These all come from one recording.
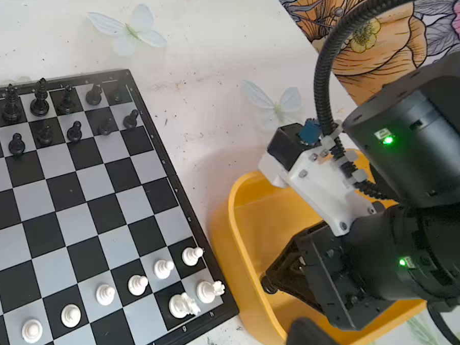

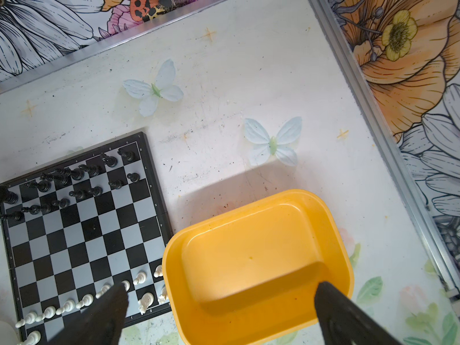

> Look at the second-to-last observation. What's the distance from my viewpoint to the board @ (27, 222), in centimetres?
Approximately 27.7 cm.
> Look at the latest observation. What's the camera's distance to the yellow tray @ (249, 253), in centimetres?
Maybe 32.1 cm.
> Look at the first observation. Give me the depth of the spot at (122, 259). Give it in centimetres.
About 31.5 cm from the camera.
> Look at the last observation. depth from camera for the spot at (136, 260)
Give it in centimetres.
It's 30.7 cm away.
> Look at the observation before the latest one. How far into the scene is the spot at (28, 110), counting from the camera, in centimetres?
It's about 31.8 cm away.
